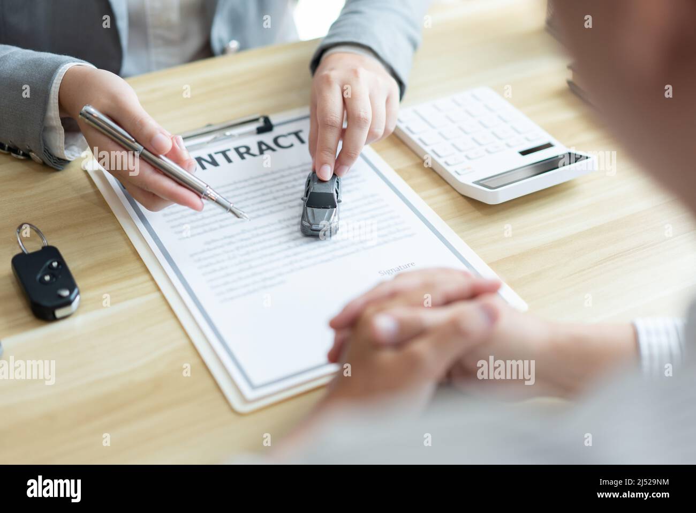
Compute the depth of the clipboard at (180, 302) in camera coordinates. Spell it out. Seventy-one centimetres
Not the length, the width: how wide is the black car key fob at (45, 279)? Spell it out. Four centimetres
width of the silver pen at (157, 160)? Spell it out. One centimetre
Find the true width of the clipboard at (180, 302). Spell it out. Twenty-two centimetres
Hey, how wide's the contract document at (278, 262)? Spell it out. Twenty-one centimetres
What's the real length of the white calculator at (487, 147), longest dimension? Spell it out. Seventeen centimetres
